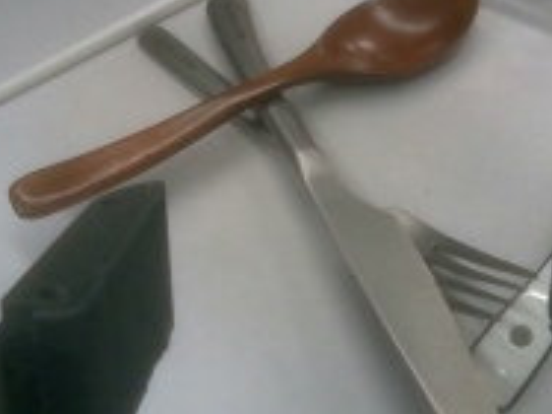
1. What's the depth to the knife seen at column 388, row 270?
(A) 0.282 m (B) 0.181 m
(B) 0.181 m
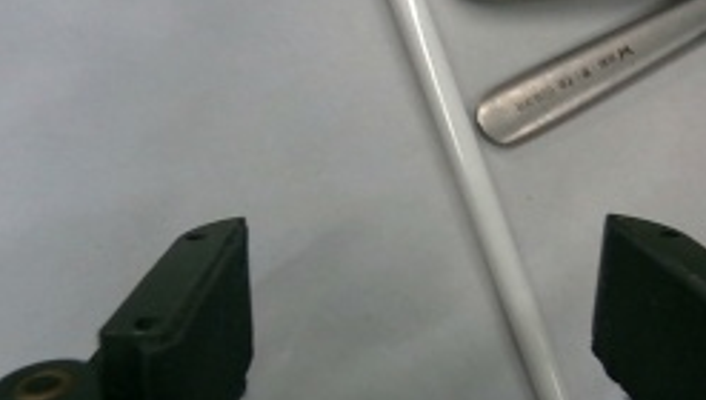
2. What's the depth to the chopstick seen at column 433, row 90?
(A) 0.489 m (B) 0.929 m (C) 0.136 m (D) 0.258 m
(C) 0.136 m
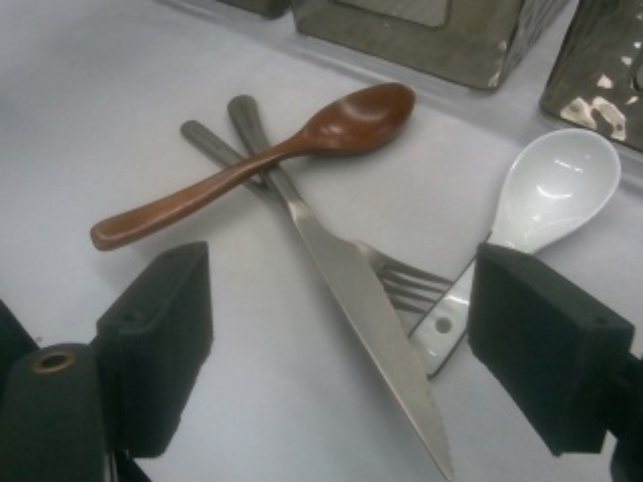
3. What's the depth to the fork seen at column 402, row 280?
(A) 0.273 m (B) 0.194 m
(B) 0.194 m
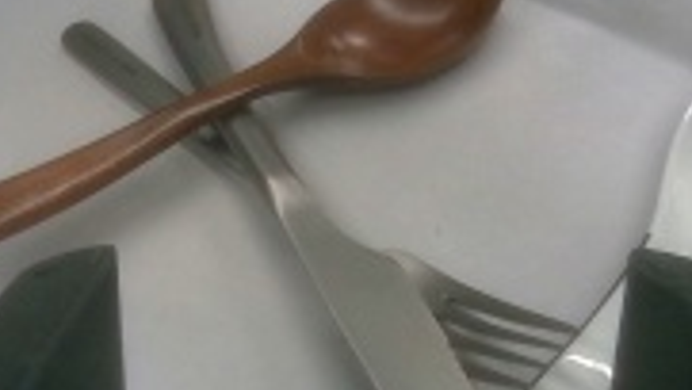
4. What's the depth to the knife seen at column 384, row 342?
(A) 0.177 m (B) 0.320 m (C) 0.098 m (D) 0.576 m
(A) 0.177 m
